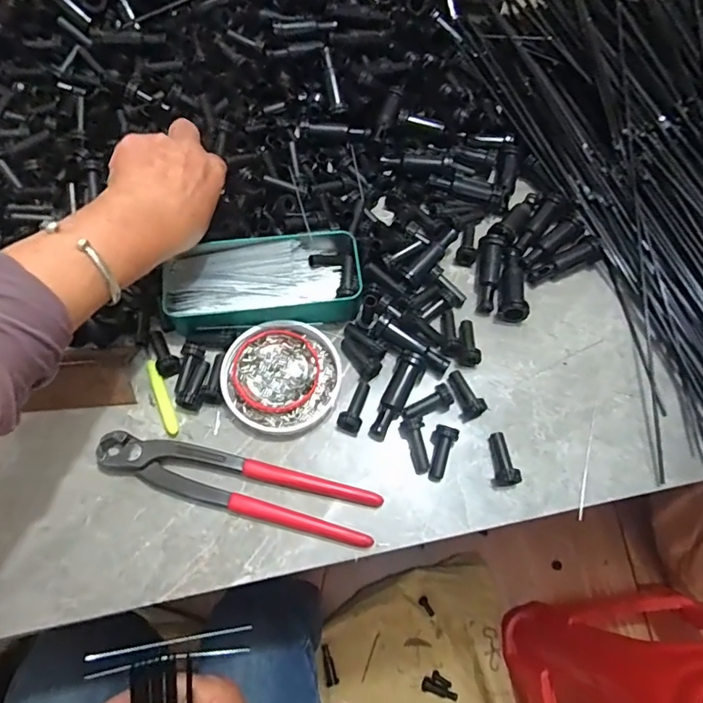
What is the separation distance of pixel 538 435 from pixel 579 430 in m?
0.04

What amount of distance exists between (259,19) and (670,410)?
0.52 m

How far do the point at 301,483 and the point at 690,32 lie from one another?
571 millimetres

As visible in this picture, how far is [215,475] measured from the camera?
0.36m

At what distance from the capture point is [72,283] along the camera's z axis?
273 mm

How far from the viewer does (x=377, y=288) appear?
413mm

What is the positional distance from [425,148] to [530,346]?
224 millimetres

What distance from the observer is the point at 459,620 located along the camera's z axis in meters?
1.02

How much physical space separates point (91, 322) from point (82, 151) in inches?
6.58

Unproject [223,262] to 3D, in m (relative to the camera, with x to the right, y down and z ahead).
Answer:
(-0.106, -0.074, 0.413)

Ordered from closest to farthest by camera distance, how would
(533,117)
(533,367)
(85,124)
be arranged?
(533,367) < (85,124) < (533,117)

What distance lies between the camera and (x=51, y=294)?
26.4cm

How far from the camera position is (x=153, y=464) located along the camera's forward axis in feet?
1.16

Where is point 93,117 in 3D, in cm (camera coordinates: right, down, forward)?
(-23.1, -20.9, 44.7)

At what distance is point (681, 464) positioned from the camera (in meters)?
0.38

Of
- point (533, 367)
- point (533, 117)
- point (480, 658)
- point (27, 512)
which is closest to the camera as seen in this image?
point (27, 512)

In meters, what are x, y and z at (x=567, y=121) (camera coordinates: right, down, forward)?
(0.213, -0.228, 0.493)

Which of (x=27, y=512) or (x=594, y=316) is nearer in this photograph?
(x=27, y=512)

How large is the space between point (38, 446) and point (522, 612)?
1.08 metres

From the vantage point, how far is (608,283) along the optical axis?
0.45 meters

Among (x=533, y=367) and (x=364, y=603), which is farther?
(x=364, y=603)

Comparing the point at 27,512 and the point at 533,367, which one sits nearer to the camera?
the point at 27,512

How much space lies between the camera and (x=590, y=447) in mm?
384
